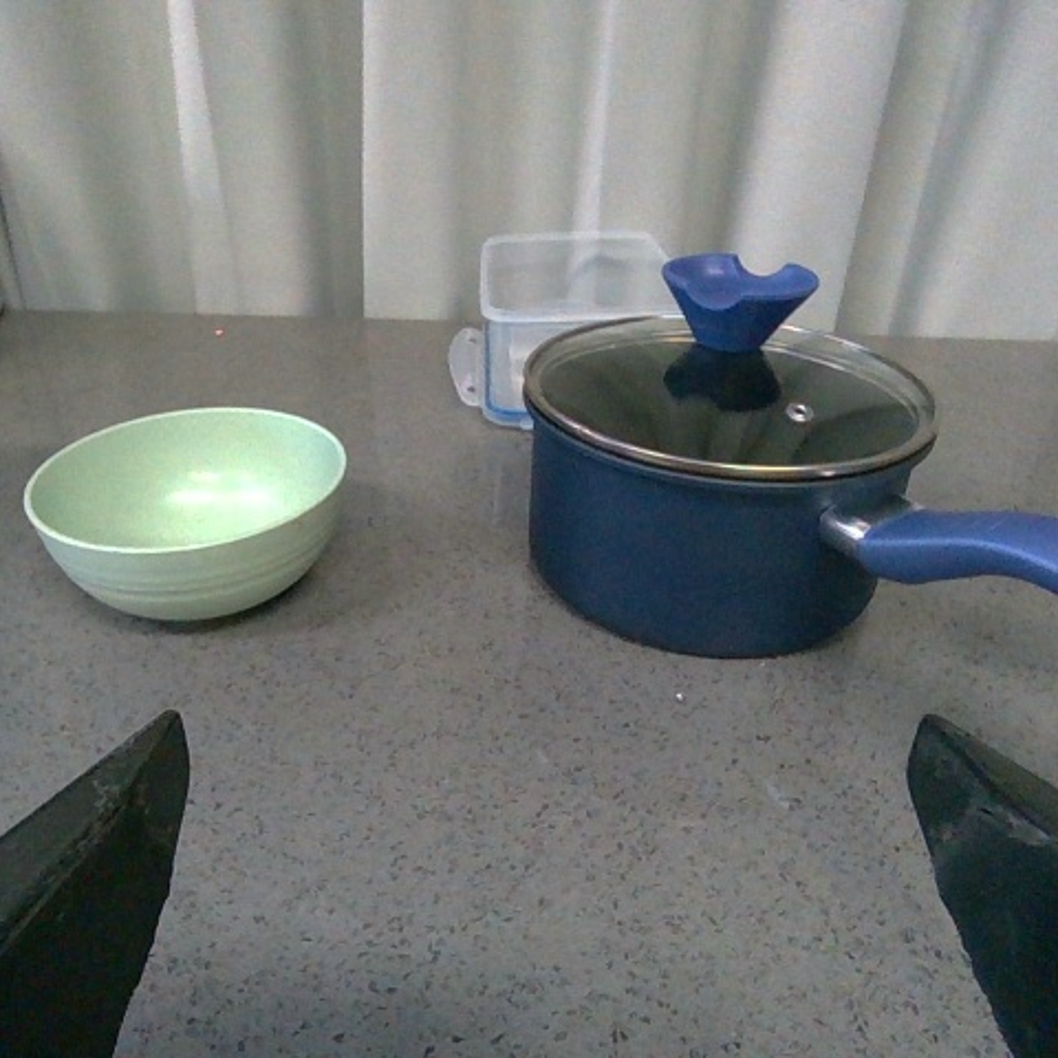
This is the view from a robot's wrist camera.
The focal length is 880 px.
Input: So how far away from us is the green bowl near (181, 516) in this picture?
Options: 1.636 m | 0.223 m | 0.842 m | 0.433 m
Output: 0.433 m
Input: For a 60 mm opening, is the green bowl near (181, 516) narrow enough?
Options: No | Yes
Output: No
